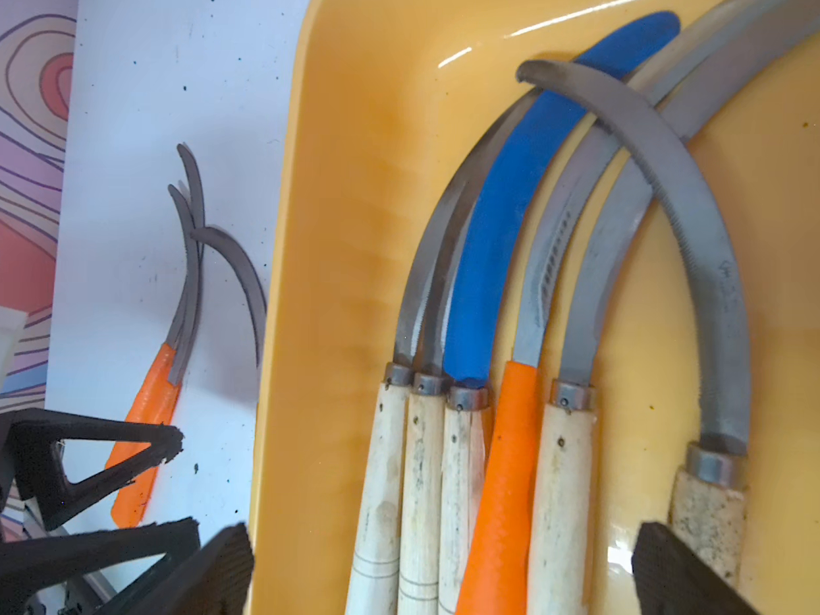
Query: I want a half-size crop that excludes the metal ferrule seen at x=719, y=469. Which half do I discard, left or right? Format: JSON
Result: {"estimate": "right"}
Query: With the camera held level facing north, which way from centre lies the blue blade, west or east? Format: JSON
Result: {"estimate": "east"}
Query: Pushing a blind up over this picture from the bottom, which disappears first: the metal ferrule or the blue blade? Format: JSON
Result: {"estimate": "the metal ferrule"}
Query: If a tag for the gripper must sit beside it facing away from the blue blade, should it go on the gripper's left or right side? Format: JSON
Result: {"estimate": "left"}
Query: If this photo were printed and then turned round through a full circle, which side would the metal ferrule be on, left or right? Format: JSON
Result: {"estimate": "right"}
